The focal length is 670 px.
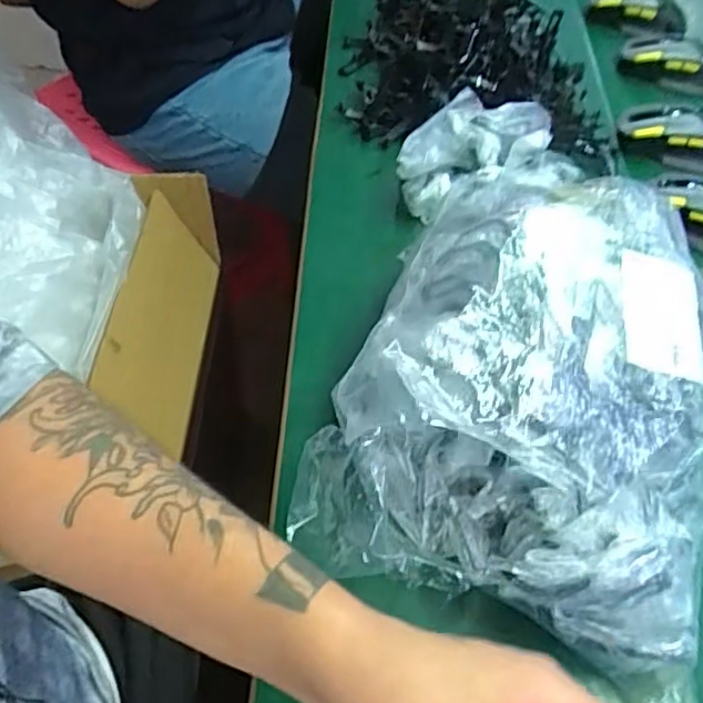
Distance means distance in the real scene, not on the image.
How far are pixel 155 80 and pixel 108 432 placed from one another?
0.67 meters

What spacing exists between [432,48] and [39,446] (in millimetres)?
510

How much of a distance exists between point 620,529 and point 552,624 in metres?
0.07

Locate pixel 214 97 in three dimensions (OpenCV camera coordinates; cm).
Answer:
(-17.4, -32.4, 84.6)

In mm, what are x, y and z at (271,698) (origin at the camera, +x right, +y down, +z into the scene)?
(-42, 183, 352)

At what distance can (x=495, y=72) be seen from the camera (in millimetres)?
624

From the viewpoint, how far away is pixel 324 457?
419 mm

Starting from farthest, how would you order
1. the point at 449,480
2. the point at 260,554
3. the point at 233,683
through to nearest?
the point at 233,683 > the point at 449,480 > the point at 260,554

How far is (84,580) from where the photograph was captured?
1.068 ft

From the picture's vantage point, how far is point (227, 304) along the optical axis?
1.02m

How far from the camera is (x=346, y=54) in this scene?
2.328ft

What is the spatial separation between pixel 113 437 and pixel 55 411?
0.03 metres

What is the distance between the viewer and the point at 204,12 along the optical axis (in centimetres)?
83.3

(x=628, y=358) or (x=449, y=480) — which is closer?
(x=628, y=358)

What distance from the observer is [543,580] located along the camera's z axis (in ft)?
1.14

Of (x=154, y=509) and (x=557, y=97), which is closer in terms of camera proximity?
(x=154, y=509)

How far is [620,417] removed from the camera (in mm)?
354

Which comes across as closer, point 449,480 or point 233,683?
point 449,480

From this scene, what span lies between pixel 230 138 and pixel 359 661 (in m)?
0.74

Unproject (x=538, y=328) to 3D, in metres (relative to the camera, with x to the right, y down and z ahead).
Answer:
(0.098, -0.012, 0.349)

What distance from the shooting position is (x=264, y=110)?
0.86 meters

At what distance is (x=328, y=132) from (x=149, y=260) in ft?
1.22

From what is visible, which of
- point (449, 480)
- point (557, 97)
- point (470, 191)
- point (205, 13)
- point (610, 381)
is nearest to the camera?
point (610, 381)
